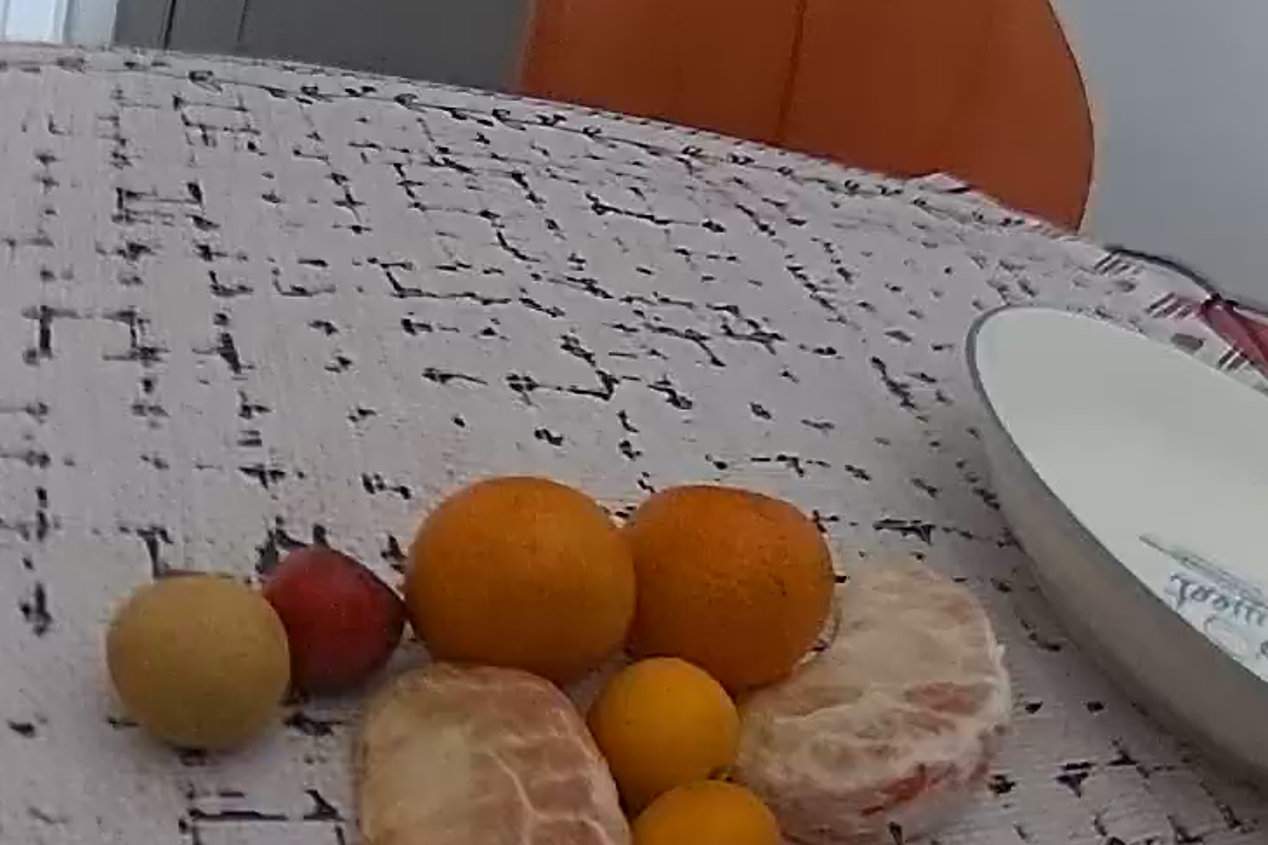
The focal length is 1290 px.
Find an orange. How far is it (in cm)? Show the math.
Position in the image: (522, 569)
Endpoints: (409, 552), (632, 596)
Apparent size = √((632 - 409)² + (596 - 552)²) = 227 px
Physical size ≈ 3.7 cm
Distance = focal length × physical size / apparent size = 1290 × 3.7 / 227 = 21.0 cm
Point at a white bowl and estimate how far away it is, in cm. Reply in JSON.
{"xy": [1254, 585], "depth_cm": 33.0}
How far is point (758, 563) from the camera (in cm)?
21.7
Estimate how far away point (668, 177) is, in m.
0.467
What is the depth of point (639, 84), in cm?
70.8
